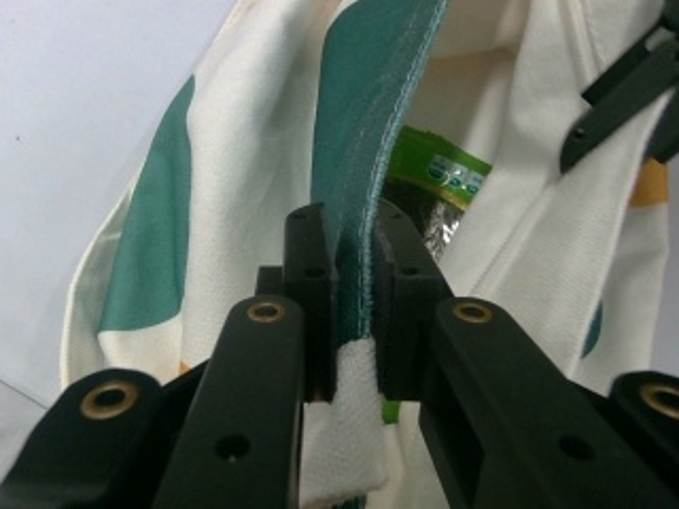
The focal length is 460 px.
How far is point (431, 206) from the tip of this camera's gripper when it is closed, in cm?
12.7

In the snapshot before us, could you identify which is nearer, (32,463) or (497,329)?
(32,463)

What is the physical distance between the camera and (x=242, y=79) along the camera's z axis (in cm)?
17.8

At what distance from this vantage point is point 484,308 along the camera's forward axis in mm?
79

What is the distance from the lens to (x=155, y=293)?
0.185 m

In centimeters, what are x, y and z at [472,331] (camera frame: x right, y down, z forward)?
(2.0, 1.2, 7.2)

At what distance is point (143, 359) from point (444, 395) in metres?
0.139

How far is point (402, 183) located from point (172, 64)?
0.153 meters

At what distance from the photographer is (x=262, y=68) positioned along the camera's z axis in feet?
0.600

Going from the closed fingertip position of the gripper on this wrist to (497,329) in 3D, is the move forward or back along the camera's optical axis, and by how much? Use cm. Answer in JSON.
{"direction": "back", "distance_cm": 3.5}

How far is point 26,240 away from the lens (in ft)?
0.721

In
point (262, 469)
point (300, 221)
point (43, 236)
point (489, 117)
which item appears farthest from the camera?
point (489, 117)

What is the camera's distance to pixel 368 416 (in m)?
0.083

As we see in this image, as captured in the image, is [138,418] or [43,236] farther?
[43,236]

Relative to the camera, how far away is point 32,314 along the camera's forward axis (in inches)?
8.23

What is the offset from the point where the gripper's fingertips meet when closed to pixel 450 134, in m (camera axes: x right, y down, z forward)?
(0.063, -0.062, 0.151)

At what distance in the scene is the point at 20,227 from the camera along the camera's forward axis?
0.222 meters

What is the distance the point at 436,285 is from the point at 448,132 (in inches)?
7.71

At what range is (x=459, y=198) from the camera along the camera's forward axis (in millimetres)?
225

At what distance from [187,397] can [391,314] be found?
0.037 meters

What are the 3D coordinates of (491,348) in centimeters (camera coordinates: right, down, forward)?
(2.2, 1.4, 6.8)

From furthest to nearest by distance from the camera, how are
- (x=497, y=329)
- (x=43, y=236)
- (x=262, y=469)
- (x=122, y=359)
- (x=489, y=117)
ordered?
(x=489, y=117) → (x=43, y=236) → (x=122, y=359) → (x=497, y=329) → (x=262, y=469)

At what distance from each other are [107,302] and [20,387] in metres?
0.066

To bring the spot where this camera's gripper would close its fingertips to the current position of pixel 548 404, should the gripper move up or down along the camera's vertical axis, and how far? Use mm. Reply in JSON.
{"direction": "down", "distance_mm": 23}

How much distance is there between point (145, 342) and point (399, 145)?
0.151 meters

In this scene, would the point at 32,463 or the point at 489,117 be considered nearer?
the point at 32,463

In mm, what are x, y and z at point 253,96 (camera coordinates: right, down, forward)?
(-34, -62, 178)
